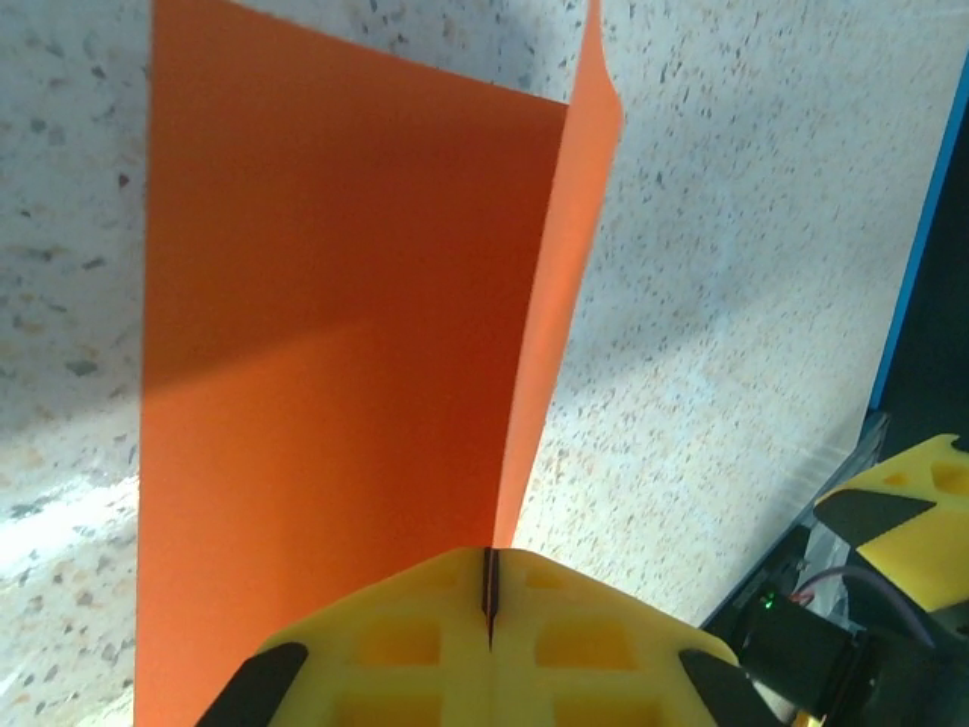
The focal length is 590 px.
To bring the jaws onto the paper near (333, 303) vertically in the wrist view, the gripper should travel 1.1 inches up.
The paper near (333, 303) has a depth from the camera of 4.9 inches.
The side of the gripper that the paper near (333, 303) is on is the left.
